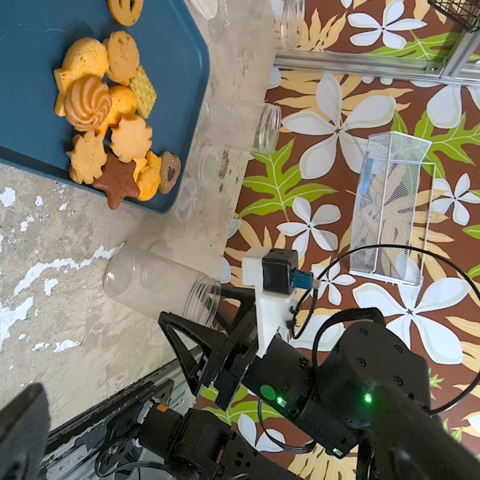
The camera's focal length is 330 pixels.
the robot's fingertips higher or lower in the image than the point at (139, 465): higher
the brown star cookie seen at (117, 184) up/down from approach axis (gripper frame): 2.5 cm down
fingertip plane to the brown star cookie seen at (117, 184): 23.3 cm
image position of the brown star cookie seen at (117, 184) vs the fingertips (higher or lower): higher
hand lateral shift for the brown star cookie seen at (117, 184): 9.0 cm left
